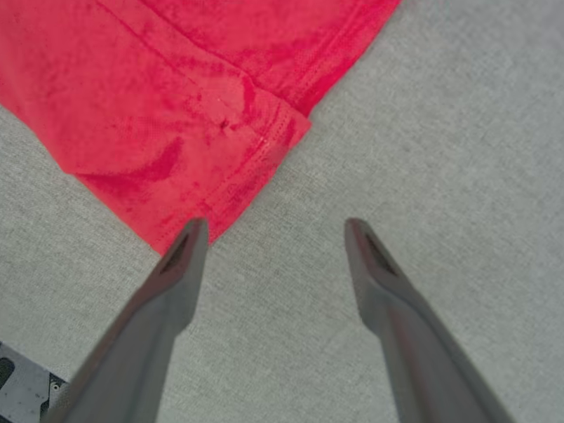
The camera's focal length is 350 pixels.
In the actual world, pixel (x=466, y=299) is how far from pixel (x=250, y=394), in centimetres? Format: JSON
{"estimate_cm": 13.8}
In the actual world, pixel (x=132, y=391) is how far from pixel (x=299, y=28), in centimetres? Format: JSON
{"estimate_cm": 15.7}
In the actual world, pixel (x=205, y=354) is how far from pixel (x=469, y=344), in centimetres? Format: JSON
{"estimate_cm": 15.5}
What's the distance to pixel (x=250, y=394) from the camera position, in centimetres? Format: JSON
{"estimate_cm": 20.2}
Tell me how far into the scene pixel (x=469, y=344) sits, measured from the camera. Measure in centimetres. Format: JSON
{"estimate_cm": 20.4}
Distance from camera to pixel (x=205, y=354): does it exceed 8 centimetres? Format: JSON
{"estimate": true}
